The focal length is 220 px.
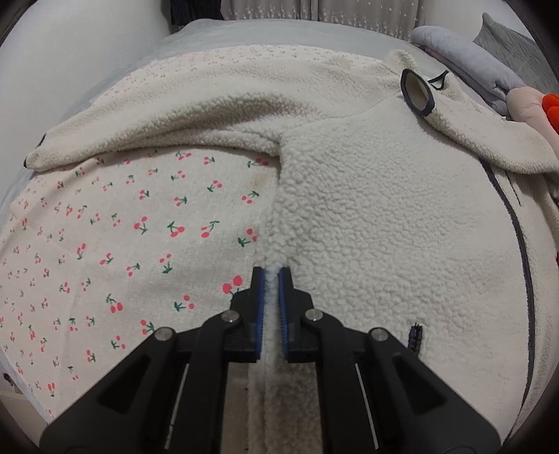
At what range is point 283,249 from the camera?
124mm

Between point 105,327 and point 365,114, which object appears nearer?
point 105,327

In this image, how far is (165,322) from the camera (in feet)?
0.376

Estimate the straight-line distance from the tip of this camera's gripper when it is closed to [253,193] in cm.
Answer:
6.6

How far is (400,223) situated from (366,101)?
0.170m

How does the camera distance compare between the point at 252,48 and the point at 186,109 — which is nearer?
the point at 186,109

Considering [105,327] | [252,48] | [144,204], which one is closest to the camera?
[105,327]

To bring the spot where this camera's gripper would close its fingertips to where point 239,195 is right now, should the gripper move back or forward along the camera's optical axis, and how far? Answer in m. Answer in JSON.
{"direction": "forward", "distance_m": 0.028}

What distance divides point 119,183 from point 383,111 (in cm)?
28.6

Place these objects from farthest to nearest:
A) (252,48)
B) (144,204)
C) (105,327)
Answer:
(252,48) > (144,204) > (105,327)

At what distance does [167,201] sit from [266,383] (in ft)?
0.485

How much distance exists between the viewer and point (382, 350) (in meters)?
0.061

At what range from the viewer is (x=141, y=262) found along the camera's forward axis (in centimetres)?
13.4

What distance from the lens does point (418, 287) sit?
10.5 cm

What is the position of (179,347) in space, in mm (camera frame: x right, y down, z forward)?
(-34, 45, 66)

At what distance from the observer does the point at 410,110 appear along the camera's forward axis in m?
0.201

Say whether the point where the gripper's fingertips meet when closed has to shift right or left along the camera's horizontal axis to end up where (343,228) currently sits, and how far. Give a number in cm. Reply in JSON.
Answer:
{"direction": "right", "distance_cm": 4.5}

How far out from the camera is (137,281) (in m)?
0.126

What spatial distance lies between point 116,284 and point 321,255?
146mm

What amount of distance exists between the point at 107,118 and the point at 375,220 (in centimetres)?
33.8

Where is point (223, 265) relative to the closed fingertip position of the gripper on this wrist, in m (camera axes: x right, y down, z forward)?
(-0.030, -0.010, 0.002)

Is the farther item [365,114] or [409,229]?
[365,114]

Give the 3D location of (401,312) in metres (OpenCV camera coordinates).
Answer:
(0.073, 0.049, 0.098)

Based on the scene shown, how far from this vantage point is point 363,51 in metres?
0.440

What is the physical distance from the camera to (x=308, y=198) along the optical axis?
5.33 inches

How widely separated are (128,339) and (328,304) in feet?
0.432

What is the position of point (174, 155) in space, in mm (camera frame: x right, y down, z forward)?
(-92, -67, 184)
